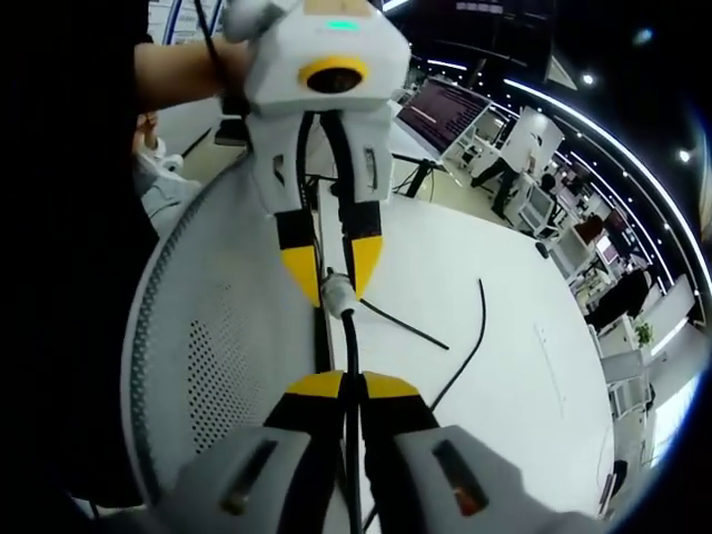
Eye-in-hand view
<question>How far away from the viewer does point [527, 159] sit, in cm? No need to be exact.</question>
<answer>About 265 centimeters</answer>
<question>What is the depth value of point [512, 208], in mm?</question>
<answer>About 2868 millimeters</answer>
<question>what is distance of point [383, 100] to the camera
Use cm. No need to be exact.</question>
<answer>About 10 centimeters</answer>
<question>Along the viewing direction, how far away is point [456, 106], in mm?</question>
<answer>About 519 millimeters</answer>
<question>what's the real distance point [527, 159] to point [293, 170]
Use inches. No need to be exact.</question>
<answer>About 161 inches</answer>
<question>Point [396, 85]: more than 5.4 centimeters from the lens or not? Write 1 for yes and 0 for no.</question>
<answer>1</answer>
